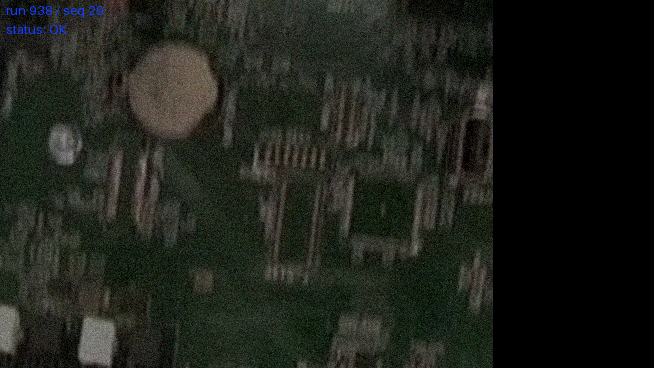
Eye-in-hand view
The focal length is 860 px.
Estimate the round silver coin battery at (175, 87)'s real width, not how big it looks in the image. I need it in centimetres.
2.1 centimetres
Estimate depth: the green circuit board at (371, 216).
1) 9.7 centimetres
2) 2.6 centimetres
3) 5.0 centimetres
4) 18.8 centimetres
4
